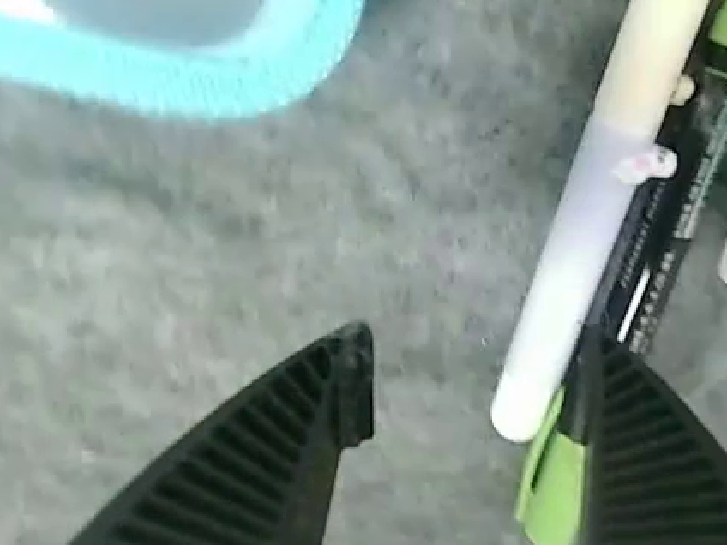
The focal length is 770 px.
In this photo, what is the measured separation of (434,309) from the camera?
0.16 m

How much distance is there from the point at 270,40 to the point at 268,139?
32 millimetres

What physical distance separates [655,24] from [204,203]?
0.09 metres

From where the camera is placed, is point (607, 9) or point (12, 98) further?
point (12, 98)

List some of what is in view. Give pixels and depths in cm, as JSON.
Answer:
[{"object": "pouch", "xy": [295, 57], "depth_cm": 12.0}, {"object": "white pen", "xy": [630, 144], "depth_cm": 13.2}]

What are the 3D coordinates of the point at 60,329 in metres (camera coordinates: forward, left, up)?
(0.174, 0.064, -0.012)

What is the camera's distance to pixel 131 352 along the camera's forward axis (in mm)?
175

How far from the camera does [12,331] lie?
0.18 m

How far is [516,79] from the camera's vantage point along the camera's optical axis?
13.9 centimetres

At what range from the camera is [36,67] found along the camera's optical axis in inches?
5.00

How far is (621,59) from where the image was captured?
5.07 inches

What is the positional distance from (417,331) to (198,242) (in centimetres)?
4.9

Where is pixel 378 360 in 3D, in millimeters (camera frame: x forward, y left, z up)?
(169, -3, -19)

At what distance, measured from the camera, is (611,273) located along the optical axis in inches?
5.83

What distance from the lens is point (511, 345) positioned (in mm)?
163

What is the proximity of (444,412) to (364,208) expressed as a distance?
0.169 feet

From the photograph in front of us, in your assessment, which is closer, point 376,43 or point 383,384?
point 376,43

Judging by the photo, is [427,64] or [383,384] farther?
[383,384]
